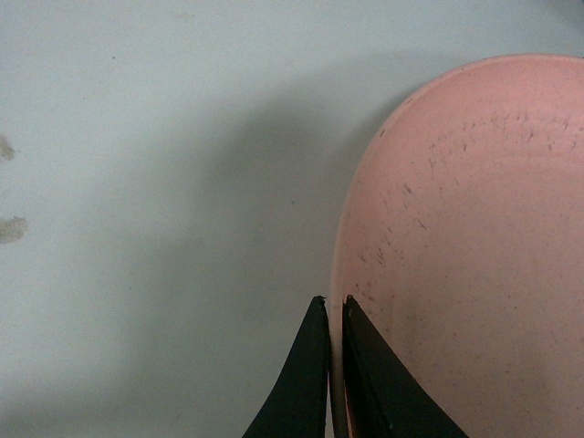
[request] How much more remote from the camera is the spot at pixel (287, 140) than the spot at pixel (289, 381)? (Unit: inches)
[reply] 4.7
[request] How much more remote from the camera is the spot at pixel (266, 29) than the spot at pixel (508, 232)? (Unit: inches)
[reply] 3.0
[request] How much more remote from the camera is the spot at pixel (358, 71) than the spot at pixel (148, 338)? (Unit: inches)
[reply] 3.0
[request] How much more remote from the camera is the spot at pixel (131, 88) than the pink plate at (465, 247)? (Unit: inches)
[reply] 2.0
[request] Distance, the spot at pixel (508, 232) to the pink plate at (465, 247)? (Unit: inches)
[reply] 0.8
